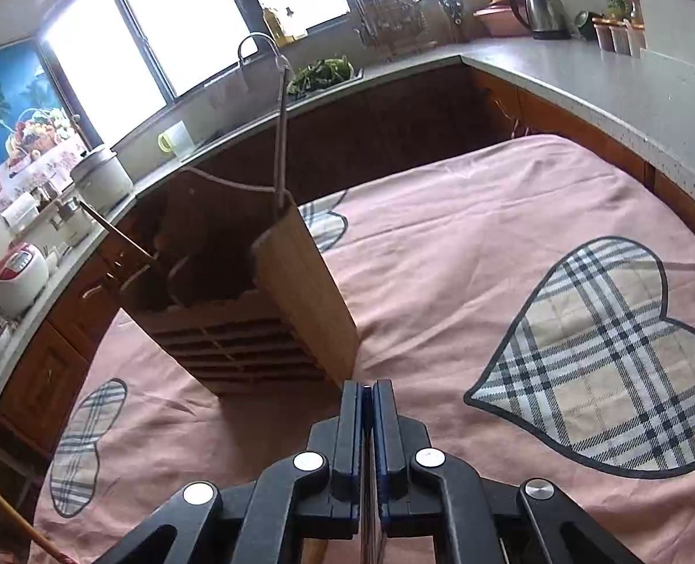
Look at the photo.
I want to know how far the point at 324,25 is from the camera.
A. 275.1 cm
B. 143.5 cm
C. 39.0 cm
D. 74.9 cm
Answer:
B
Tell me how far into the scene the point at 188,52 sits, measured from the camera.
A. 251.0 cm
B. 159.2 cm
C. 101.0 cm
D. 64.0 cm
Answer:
B
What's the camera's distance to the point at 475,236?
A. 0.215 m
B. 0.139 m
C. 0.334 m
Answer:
C
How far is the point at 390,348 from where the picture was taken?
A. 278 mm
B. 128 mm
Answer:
A
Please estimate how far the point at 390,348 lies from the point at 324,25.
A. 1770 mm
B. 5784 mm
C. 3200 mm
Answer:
A
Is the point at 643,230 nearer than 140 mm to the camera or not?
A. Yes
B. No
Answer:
B
